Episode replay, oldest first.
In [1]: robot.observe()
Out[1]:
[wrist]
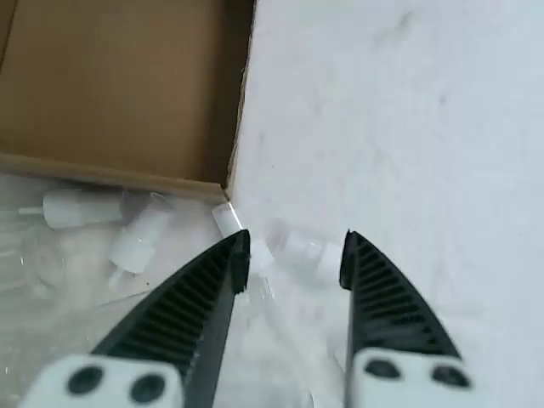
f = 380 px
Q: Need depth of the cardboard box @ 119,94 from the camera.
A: 25 centimeters
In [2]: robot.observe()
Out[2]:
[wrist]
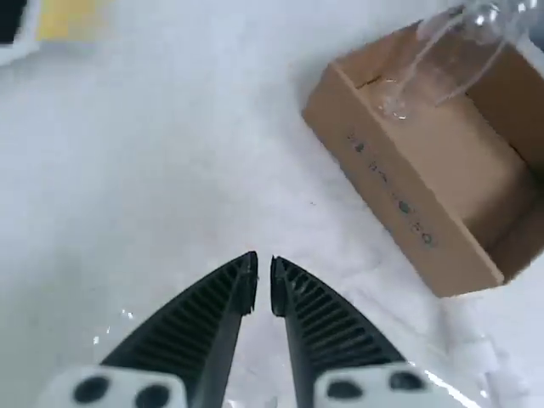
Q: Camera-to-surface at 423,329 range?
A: 24 centimeters
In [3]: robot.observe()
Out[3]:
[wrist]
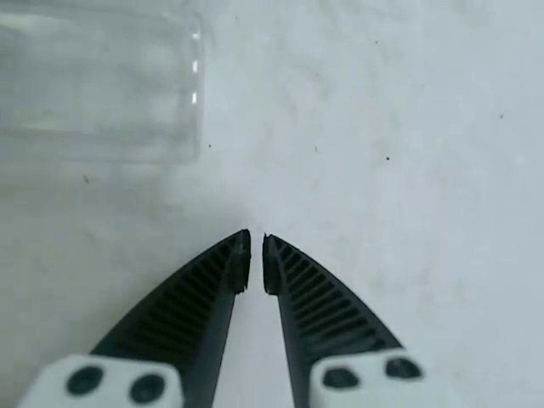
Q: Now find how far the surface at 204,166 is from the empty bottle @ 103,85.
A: 4 centimeters
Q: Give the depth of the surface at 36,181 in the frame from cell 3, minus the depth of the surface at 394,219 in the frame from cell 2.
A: -12 centimeters
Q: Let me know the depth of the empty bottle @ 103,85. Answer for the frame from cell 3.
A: 13 centimeters
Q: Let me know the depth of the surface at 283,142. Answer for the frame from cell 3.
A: 15 centimeters
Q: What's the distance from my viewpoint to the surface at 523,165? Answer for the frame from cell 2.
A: 32 centimeters
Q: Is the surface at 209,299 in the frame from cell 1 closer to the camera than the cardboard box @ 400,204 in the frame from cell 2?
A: Yes
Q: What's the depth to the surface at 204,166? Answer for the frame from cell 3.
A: 14 centimeters
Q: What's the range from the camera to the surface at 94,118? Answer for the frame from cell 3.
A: 13 centimeters
